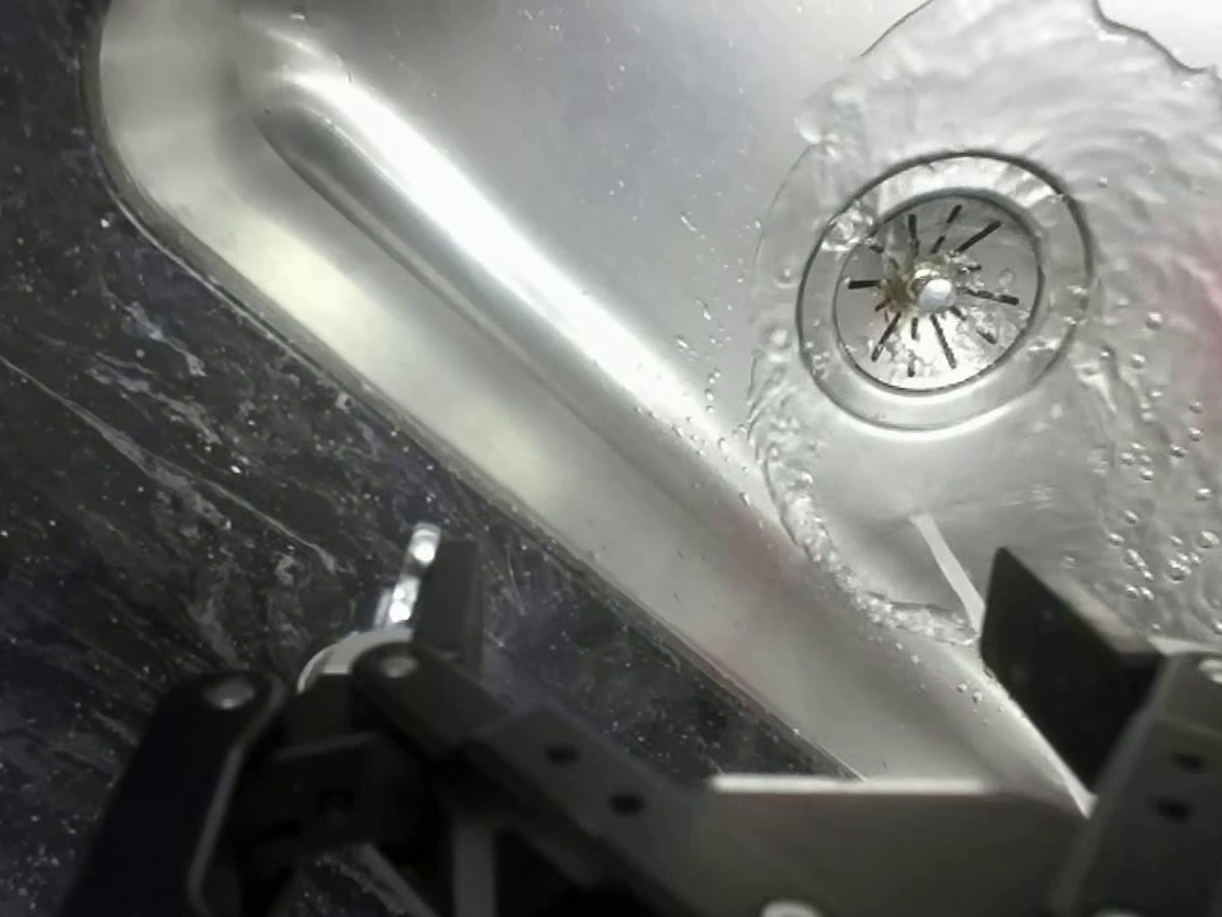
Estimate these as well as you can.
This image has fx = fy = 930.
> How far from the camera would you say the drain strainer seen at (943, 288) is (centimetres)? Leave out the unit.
36.7
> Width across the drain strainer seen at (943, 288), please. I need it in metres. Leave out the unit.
0.111
